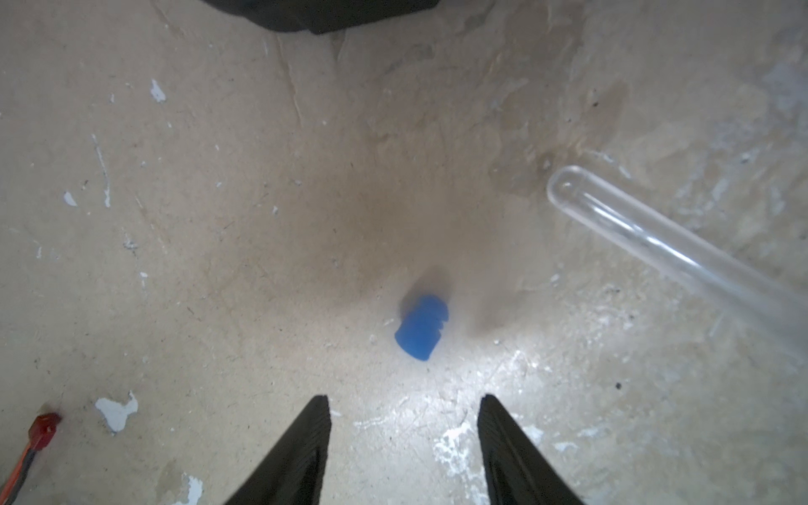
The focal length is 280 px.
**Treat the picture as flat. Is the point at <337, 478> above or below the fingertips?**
below

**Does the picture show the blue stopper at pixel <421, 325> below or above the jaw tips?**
above

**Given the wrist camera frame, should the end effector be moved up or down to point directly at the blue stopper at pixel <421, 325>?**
up

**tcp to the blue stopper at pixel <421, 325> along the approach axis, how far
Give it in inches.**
around 0.8 inches

